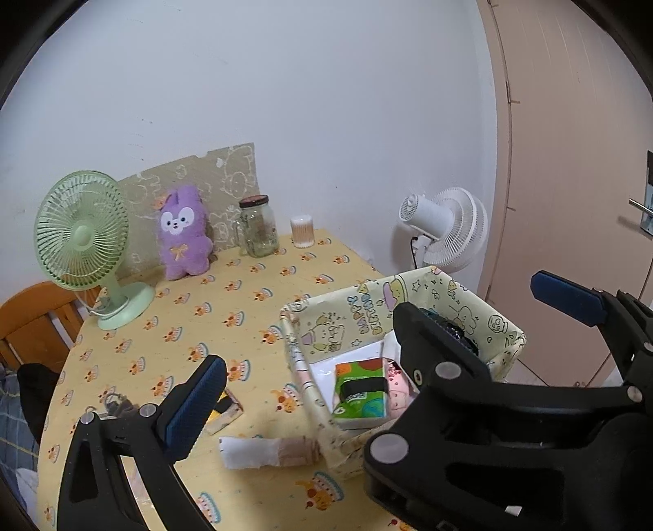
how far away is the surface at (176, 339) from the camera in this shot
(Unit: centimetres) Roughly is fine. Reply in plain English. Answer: Somewhere near 36 centimeters.
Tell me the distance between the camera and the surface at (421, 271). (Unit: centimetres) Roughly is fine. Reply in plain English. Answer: 29 centimeters from the camera.
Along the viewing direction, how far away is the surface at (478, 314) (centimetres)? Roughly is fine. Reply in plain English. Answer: 23 centimeters from the camera.
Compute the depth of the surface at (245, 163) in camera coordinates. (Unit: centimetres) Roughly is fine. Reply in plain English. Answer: The surface at (245, 163) sits about 58 centimeters away.
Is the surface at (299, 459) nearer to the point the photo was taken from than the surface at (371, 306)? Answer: Yes
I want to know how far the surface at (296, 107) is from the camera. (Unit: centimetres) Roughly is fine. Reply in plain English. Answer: I'd say 55 centimeters.
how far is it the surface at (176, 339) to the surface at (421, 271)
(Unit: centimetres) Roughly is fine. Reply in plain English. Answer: It's about 39 centimeters.
